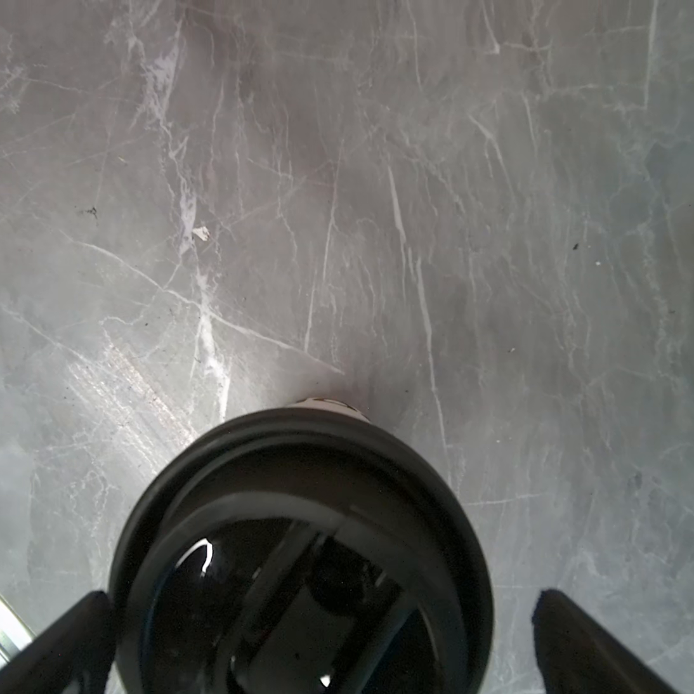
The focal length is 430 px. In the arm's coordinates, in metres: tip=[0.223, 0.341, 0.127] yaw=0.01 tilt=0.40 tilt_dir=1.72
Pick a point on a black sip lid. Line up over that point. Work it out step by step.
Black sip lid: at (301, 527)
Going straight down, the gripper lands at: (318, 612)
Offset right in the image: about -0.003 m
Offset up in the image: about 0.023 m
Image right, in the arm's axes = (cos(yaw), sin(yaw)) = (cos(0.01), sin(0.01)) = (1.000, 0.010)
Image up, in the arm's axes = (-sin(yaw), cos(yaw)) = (-0.010, 1.000)
Move = offset right * image right + offset up * image up = -0.003 * (1.000, 0.010) + 0.023 * (-0.010, 1.000) = (-0.003, 0.023) m
New position = tip + move = (0.223, 0.341) + (-0.003, 0.023) = (0.220, 0.364) m
Distance to move = sqrt((-0.003)^2 + 0.023^2) = 0.023 m
Lined up before moving (within 0.02 m)? 0.023 >= 0.02, so no
